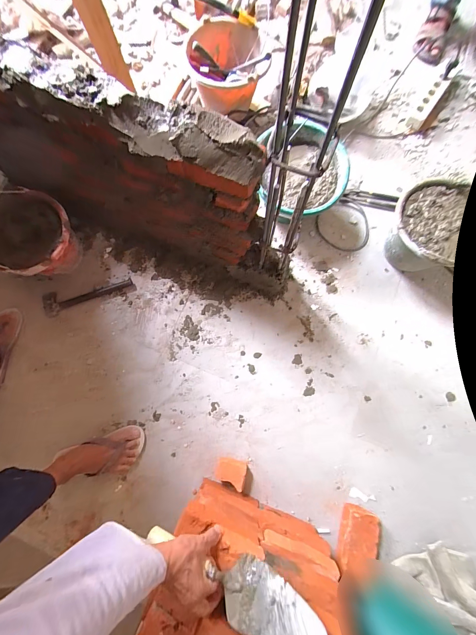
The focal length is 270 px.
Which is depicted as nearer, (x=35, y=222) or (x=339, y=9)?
(x=35, y=222)

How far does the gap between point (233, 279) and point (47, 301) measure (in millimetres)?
570

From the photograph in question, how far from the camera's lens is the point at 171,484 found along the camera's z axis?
2.381ft

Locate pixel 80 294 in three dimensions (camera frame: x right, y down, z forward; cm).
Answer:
(-48.5, -7.0, 82.7)

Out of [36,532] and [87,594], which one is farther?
[36,532]

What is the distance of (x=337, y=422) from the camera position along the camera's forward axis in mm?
752

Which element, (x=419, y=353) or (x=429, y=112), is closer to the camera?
(x=419, y=353)

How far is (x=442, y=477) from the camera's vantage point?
70.4 cm

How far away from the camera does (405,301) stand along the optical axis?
82.2 cm

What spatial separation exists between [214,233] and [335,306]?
430 millimetres

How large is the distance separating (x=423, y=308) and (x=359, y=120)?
2.241 feet

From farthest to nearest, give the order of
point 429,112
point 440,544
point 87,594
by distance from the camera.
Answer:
1. point 429,112
2. point 440,544
3. point 87,594

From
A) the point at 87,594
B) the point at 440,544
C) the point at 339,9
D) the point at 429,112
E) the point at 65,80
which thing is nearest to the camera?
the point at 87,594

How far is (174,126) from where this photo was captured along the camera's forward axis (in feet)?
1.35

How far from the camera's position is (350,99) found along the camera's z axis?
0.82 meters

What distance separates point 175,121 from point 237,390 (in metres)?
0.64

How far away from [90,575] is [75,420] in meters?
0.54

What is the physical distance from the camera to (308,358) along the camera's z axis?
78.9cm

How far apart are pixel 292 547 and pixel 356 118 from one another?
124.4 cm

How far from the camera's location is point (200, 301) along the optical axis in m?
0.83

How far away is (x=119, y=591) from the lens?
32.5 centimetres

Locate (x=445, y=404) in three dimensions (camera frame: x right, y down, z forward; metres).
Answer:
(0.578, 0.242, 0.746)

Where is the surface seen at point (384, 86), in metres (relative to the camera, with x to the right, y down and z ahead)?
(0.540, -0.849, 0.986)
